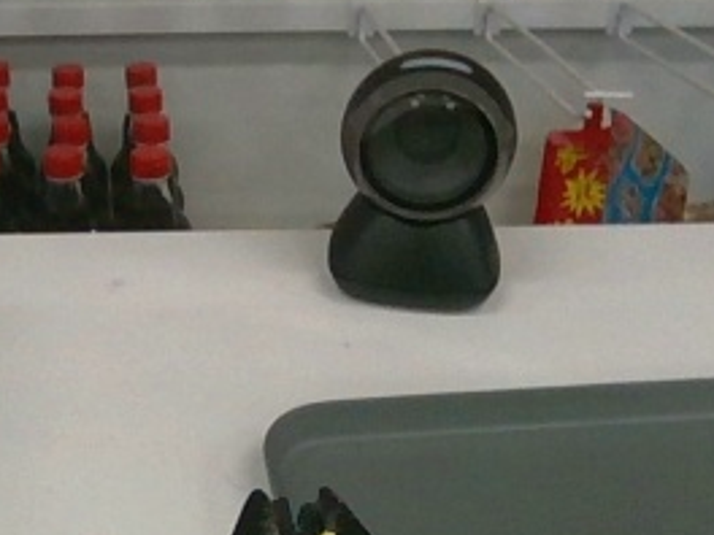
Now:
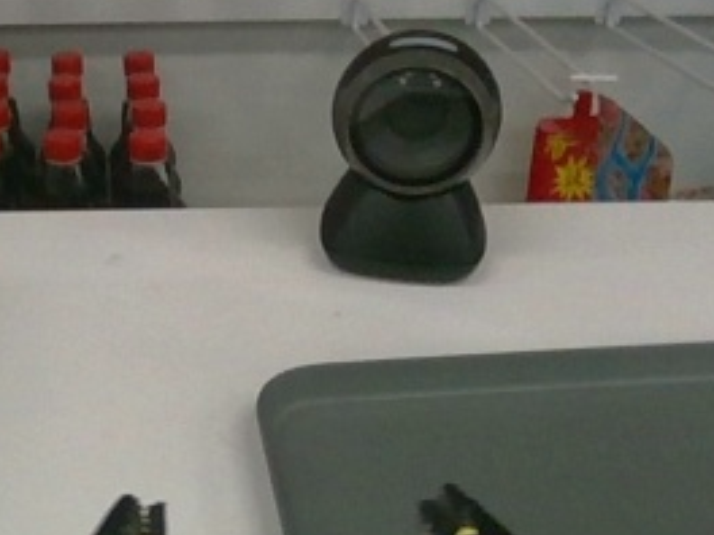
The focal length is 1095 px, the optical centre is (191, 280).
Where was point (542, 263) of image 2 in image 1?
[559, 290]
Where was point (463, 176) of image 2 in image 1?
[477, 201]
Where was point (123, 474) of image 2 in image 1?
[124, 518]
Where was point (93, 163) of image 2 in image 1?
[94, 178]
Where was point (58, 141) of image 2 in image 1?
[58, 158]
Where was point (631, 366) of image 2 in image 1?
[653, 401]
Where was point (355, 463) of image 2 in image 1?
[368, 506]
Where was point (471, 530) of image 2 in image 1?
on the gripper
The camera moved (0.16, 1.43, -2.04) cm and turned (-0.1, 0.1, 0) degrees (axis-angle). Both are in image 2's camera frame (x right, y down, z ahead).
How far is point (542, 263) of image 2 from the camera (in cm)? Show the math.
In image 1: (559, 290)
Lens distortion: small
With the camera's turn undone = (559, 290) rotated by (0.1, -0.1, 0) degrees = (557, 288)
Shift in y = 288 - 263 = 25 px
Pixels from centre = 288 - 280 = 8 px
Depth = (focal length × move down - pixels from centre × move ahead) / shift = (1095 × 1.43 - 8 × (-2.04)) / 25 = (1565.85 - (-16.32)) / 25 = 1582.17 / 25 = 63.3 cm
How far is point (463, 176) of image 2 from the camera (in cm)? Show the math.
In image 1: (477, 201)
Lens distortion: small
With the camera's turn undone = (477, 201) rotated by (0.1, -0.1, 0) degrees = (475, 199)
Shift in y = 199 - 176 = 23 px
Pixels from centre = 199 - 280 = -81 px
Depth = (focal length × move down - pixels from centre × move ahead) / shift = (1095 × 1.43 - (-81) × (-2.04)) / 23 = (1565.85 - 165.24) / 23 = 1400.61 / 23 = 60.9 cm
